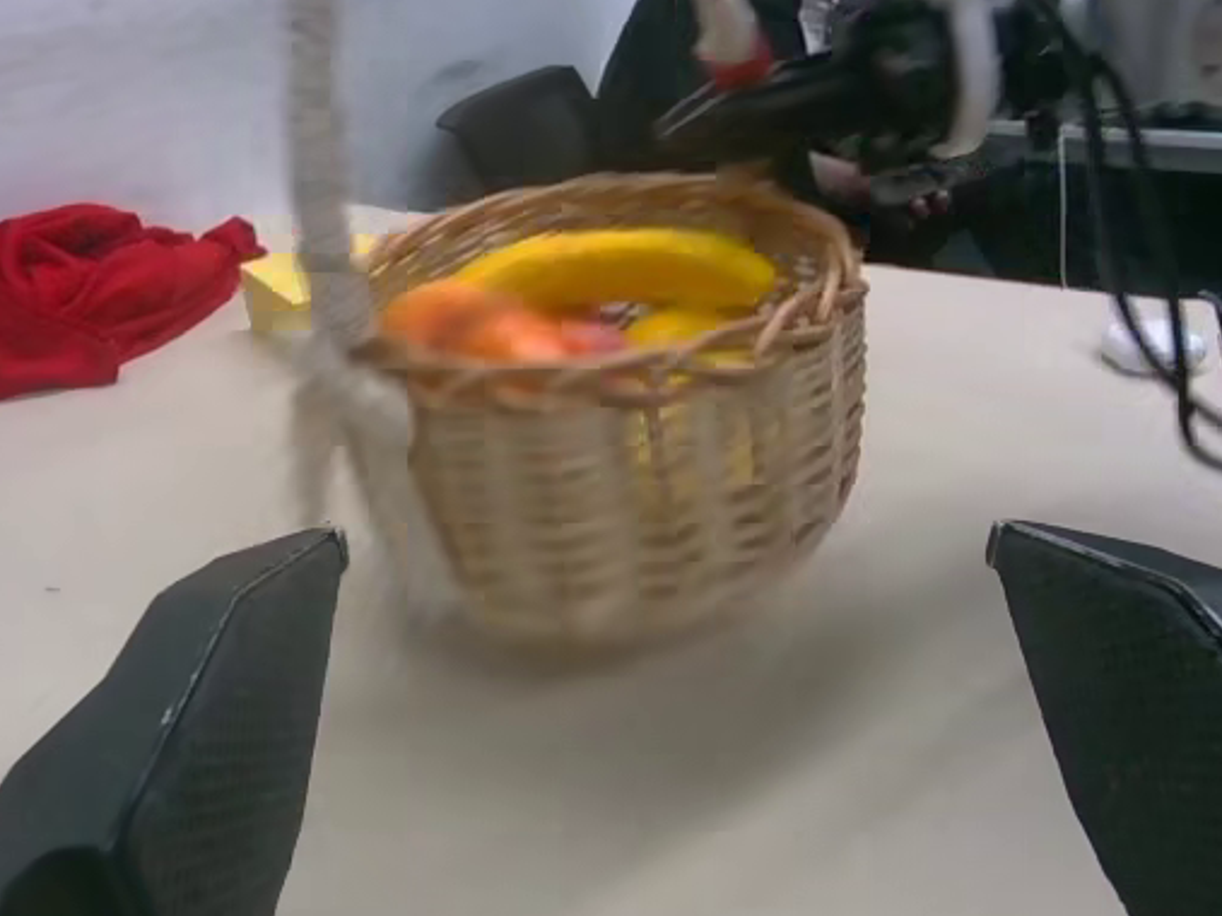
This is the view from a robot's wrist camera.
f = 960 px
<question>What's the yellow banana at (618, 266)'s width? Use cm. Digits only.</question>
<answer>2.7</answer>
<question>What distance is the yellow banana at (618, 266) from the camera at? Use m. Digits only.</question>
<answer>0.354</answer>
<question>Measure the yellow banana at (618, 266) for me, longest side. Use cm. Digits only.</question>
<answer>11.4</answer>
